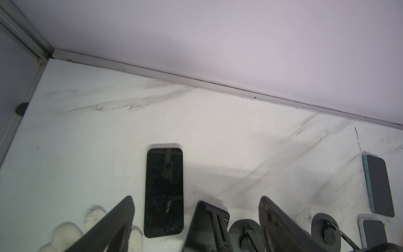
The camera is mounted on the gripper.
what's the forward distance to the flat phone @ (164, 192) from the fingertips along the approach axis
(Unit: centimetres)

12.6

gripper to the flat phone @ (164, 192): go left or go right?

left

